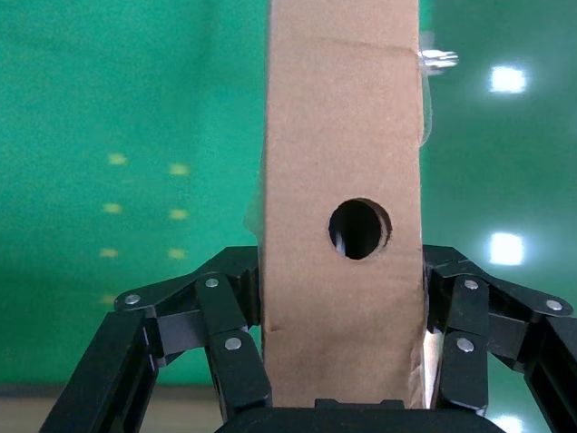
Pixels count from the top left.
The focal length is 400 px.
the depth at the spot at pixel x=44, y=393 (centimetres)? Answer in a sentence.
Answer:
The spot at pixel x=44, y=393 is at a depth of 43.6 cm.
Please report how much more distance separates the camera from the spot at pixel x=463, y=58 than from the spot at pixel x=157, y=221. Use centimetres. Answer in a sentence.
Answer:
The additional distance from the camera to the spot at pixel x=463, y=58, beyond the spot at pixel x=157, y=221, is 12.6 cm.
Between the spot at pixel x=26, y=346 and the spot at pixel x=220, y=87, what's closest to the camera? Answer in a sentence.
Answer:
The nearer to the camera, of the spot at pixel x=26, y=346 and the spot at pixel x=220, y=87, is the spot at pixel x=26, y=346.
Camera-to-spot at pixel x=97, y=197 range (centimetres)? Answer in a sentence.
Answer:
From the lens, the spot at pixel x=97, y=197 is about 47.3 cm away.
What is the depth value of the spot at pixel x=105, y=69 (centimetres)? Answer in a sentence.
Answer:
The camera depth at the spot at pixel x=105, y=69 is 49.2 cm.
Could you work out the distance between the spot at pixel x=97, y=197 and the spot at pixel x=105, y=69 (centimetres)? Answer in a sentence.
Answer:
The spot at pixel x=105, y=69 lies at a distance from the spot at pixel x=97, y=197 of about 15.6 cm.
